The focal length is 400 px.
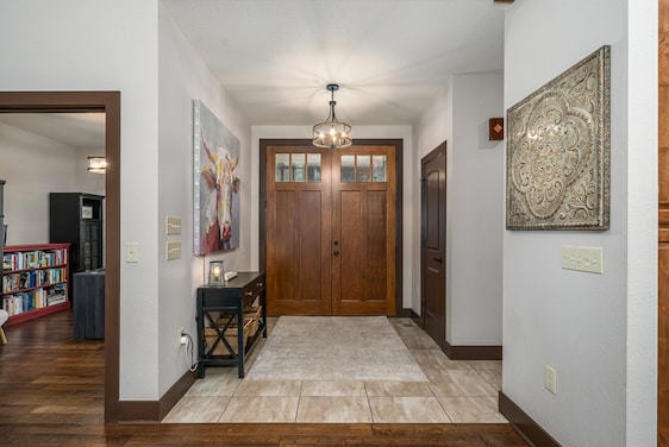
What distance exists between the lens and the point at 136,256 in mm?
2473

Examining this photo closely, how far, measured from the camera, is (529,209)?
2266 millimetres

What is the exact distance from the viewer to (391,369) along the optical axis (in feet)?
11.4

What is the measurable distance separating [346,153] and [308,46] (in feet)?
8.31

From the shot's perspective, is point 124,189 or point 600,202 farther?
point 124,189

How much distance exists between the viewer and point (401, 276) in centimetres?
569

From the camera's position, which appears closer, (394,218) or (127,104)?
(127,104)

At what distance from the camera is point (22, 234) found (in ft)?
18.9

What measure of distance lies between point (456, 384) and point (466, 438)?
2.77ft

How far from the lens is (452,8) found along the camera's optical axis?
8.94 ft

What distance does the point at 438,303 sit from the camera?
4.30m

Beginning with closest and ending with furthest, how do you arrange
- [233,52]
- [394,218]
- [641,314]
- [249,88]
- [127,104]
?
[641,314], [127,104], [233,52], [249,88], [394,218]

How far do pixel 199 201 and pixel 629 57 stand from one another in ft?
9.15

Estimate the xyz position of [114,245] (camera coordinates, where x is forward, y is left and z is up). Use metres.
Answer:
(2.46, 1.36, -0.14)

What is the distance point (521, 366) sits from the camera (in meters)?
2.42

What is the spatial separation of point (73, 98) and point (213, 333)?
1976 mm

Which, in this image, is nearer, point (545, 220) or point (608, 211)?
point (608, 211)

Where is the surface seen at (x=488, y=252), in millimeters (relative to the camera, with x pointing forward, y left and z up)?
(3892, -1469, -280)

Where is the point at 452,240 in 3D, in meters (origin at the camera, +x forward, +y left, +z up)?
(3.87, -1.12, -0.17)

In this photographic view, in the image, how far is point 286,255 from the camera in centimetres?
565

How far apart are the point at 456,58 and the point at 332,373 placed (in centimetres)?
287

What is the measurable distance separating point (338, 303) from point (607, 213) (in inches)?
168

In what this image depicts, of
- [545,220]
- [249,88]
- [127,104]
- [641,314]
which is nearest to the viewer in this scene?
[641,314]
